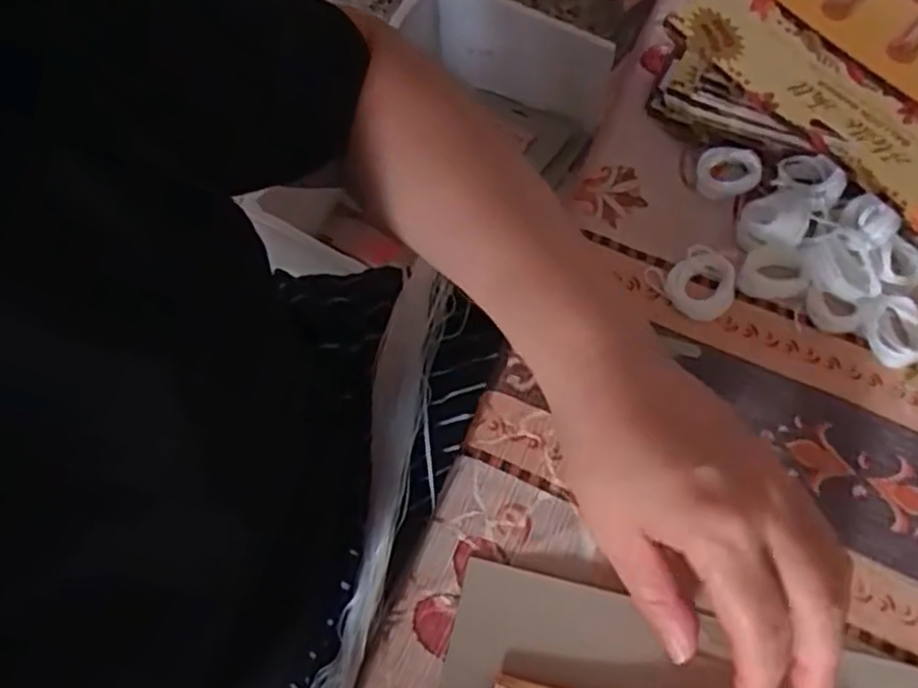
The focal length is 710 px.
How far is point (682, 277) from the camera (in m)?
0.337
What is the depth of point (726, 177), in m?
0.350
